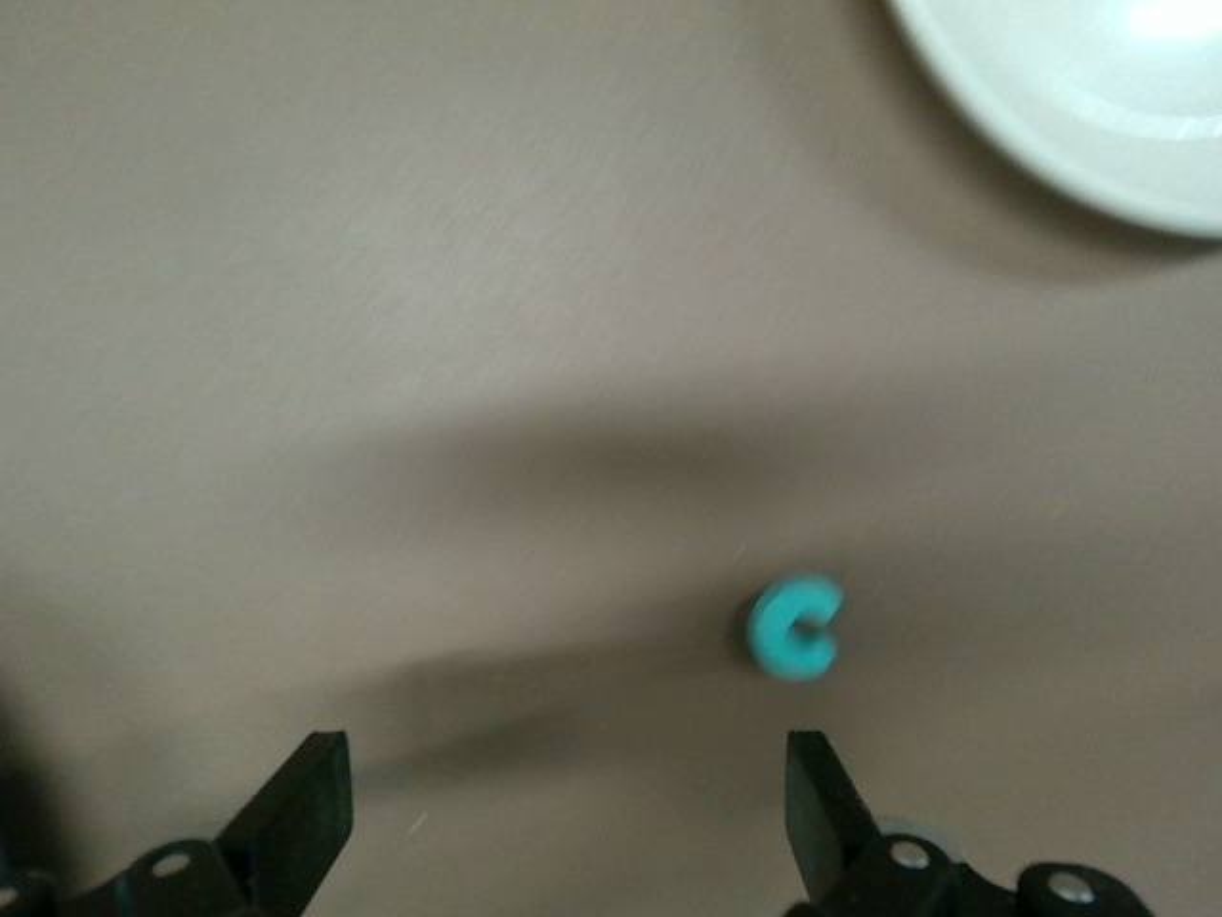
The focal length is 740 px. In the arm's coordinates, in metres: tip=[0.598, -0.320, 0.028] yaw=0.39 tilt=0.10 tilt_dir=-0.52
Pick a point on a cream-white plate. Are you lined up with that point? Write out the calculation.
Cream-white plate: pixel (1096, 90)
Going straight down, the gripper lands at: (570, 671)
Offset right in the picture ≈ 0.138 m
Offset up in the picture ≈ 0.149 m
Picture right, in the arm's axes = (cos(yaw), sin(yaw)) = (cos(0.39), sin(0.39)) = (0.925, 0.380)
Picture up, in the arm's axes = (-sin(yaw), cos(yaw)) = (-0.380, 0.925)
Move = offset right × picture right + offset up × picture up = 0.138 × (0.925, 0.380) + 0.149 × (-0.380, 0.925) = (0.071, 0.190) m
Target = tip + move = (0.598, -0.320) + (0.071, 0.190) = (0.669, -0.130) m
Length of the move = √(0.071² + 0.190²) = 0.203 m
Lined up (within 0.02 m)? 0.203 ≥ 0.02, so no
